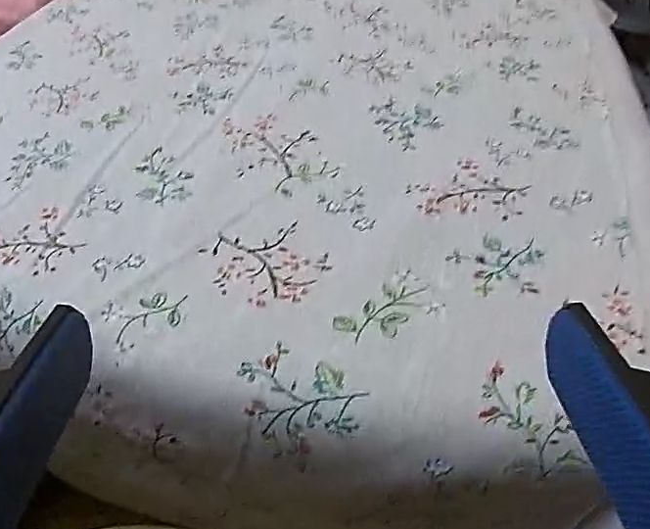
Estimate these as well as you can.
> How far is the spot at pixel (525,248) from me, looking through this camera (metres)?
Depth: 0.262 m.
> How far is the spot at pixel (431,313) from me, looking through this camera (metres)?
Depth: 0.236 m.
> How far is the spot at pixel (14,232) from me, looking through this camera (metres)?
Depth: 0.267 m.
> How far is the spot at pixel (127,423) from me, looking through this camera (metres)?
Depth: 0.231 m.
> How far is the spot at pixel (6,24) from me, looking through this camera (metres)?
Depth: 0.453 m.
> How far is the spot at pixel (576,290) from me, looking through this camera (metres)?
Depth: 0.239 m.
